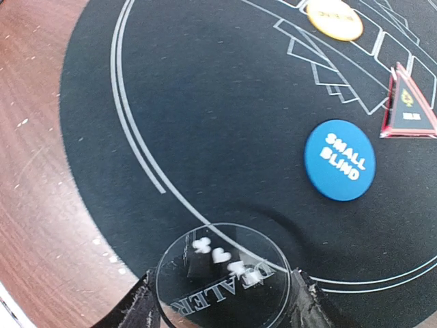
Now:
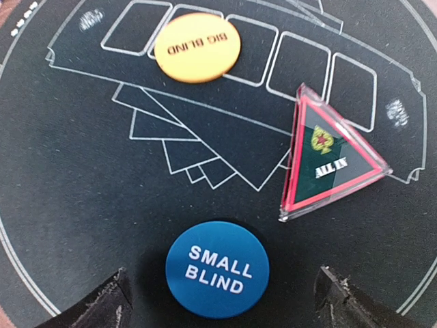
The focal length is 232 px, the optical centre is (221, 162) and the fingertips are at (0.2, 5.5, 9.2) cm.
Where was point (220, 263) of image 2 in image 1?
[346, 152]
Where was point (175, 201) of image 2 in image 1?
[318, 102]
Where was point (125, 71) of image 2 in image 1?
[284, 13]
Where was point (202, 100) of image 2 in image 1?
[338, 50]
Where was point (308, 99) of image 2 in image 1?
[400, 72]
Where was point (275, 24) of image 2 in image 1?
[380, 24]
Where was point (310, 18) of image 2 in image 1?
[400, 29]
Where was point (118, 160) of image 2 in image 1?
[278, 64]
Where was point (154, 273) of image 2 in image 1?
[298, 147]
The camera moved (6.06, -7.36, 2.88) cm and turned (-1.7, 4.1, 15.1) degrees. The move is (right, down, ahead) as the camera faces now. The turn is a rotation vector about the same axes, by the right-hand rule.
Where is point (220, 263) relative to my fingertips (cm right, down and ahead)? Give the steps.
In image 1: (346, 152)
Lens distortion: large, but it mostly cancels out here
Without the rotation = (346, 152) rotated by (1.7, -4.1, -15.1) degrees = (318, 116)
Parallax in y = 116 - 263 = -147 px
Pixels from centre = 116 - 162 = -46 px
Depth = (focal length · move down - pixels from centre · move ahead) / parallax = (232 · (-7.36) - (-46) · 2.88) / (-147) = (-1707.52 - (-132.48)) / (-147) = -1575.04 / (-147) = 10.7 cm
Right of the camera ≈ -0.1 cm
Down from the camera ≈ 5.0 cm
From the fingertips = (right, down, depth) - fingertips = (-0.1, 5.0, 10.7) - (0.2, 5.5, 9.2) = (-0.3, -0.5, 1.5) cm
Would the fingertips close on that exact spot? no
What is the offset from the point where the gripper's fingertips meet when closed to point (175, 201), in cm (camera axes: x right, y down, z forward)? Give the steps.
In image 1: (318, 102)
Lens distortion: large, but it mostly cancels out here
Without the rotation = (318, 102) rotated by (1.7, -4.1, -15.1) degrees = (281, 75)
Parallax in y = 75 - 201 = -126 px
Pixels from centre = 75 - 162 = -87 px
Depth = (focal length · move down - pixels from centre · move ahead) / parallax = (232 · (-7.36) - (-87) · 2.88) / (-126) = (-1707.52 - (-250.56)) / (-126) = -1456.96 / (-126) = 11.6 cm
Right of the camera = (x - centre x) · depth / focal length = (175 - 221) · 11.6 / 232 = -2.3 cm
Down from the camera = (y - centre y) · depth / focal length = (201 - 162) · 11.6 / 232 = 1.9 cm
From the fingertips = (right, down, depth) - fingertips = (-2.3, 1.9, 11.6) - (0.2, 5.5, 9.2) = (-2.5, -3.6, 2.4) cm
Would the fingertips close on that exact spot? no
